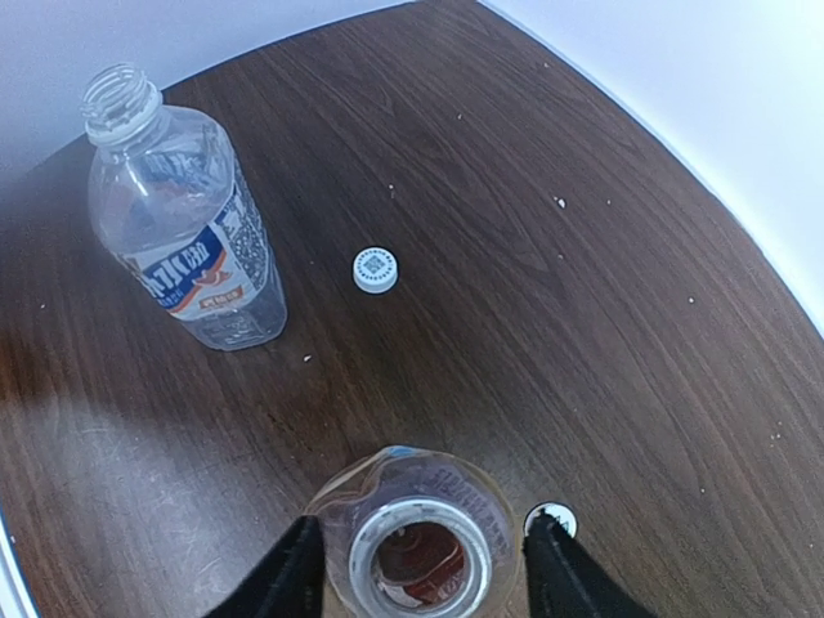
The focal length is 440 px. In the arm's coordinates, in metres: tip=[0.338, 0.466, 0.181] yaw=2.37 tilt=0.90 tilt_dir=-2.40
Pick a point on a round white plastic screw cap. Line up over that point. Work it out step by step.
Round white plastic screw cap: pixel (554, 509)
Going straight down, the gripper lands at: (425, 540)
Error right in the image ≈ 0.093 m
Error up in the image ≈ 0.006 m
Image right, in the arm's axes = (cos(yaw), sin(yaw)) = (cos(2.37), sin(2.37)) = (-0.717, 0.697)
Image up, in the arm's axes = (-sin(yaw), cos(yaw)) = (-0.697, -0.717)
Move = error right · image right + error up · image up = 0.093 · (-0.717, 0.697) + 0.006 · (-0.697, -0.717) = (-0.071, 0.061) m
New position = tip + move = (0.338, 0.466) + (-0.071, 0.061) = (0.267, 0.527) m
Distance to move = √((-0.071)² + 0.061²) = 0.094 m
Lined up to begin with (within 0.02 m)? 0.094 ≥ 0.02, so no
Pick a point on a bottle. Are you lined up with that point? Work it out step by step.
Bottle: pixel (173, 211)
Going straight down, the gripper lands at: (425, 540)
Error right in the image ≈ -0.095 m
Error up in the image ≈ 0.107 m
Image right, in the arm's axes = (cos(yaw), sin(yaw)) = (cos(2.37), sin(2.37)) = (-0.717, 0.697)
Image up, in the arm's axes = (-sin(yaw), cos(yaw)) = (-0.697, -0.717)
Move = error right · image right + error up · image up = -0.095 · (-0.717, 0.697) + 0.107 · (-0.697, -0.717) = (-0.006, -0.143) m
New position = tip + move = (0.338, 0.466) + (-0.006, -0.143) = (0.332, 0.323) m
Distance to move = √((-0.006)² + (-0.143)²) = 0.143 m
Lined up (within 0.02 m)? 0.143 ≥ 0.02, so no
